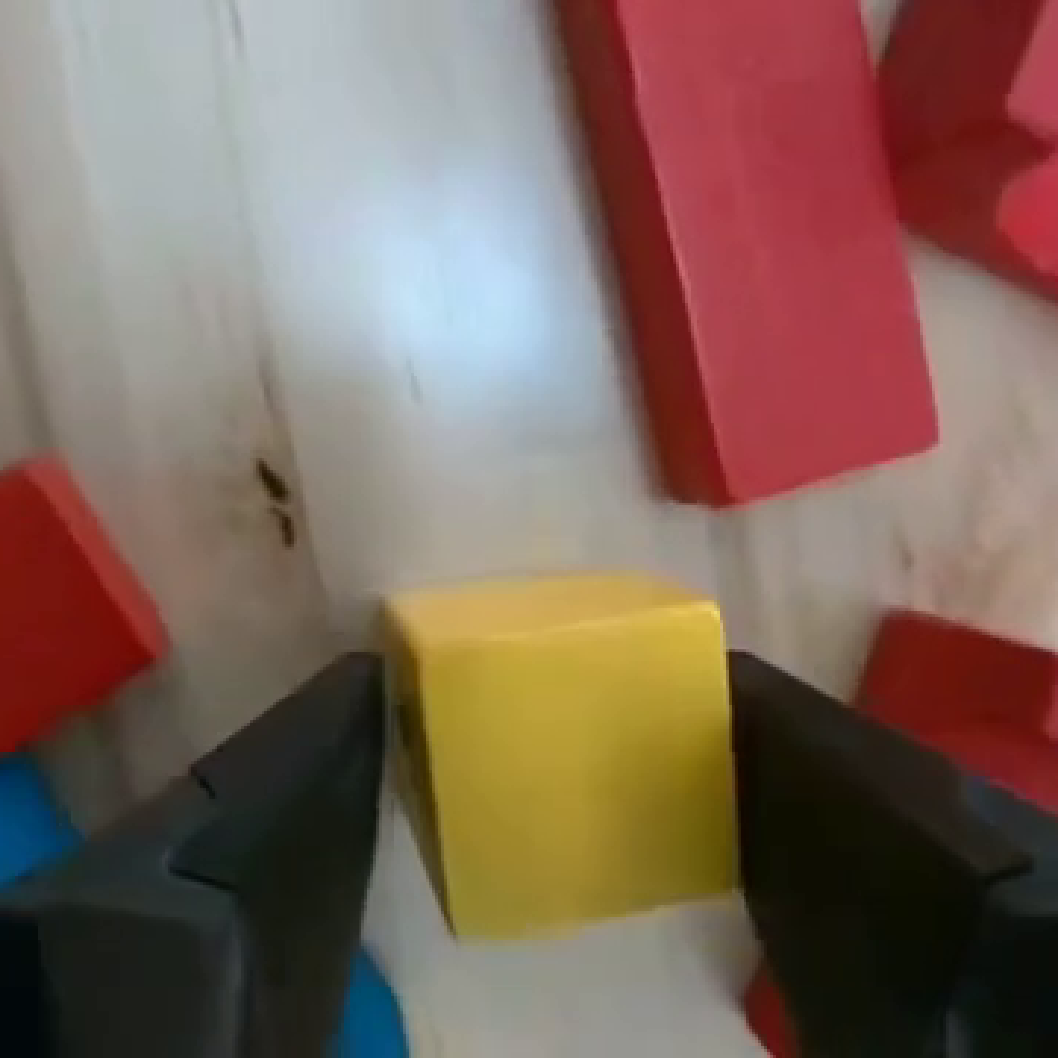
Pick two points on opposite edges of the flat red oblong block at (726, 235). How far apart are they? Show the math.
Physical size ~ 3.1 cm
Edge pixels: (615, 259), (891, 202)
Apparent size = sqrt((891 - 615)**2 + (259 - 202)**2) = 282 px
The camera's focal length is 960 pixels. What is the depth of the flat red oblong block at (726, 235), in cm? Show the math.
Depth = focal length * physical size / apparent size = 960 * 3.1 / 282 = 10.6 cm
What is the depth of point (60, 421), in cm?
10.7
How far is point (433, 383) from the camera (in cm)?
11.4
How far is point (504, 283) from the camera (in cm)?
11.4
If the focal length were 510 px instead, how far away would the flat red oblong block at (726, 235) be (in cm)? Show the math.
Depth = focal length * physical size / apparent size = 510 * 3.1 / 282 = 5.6 cm
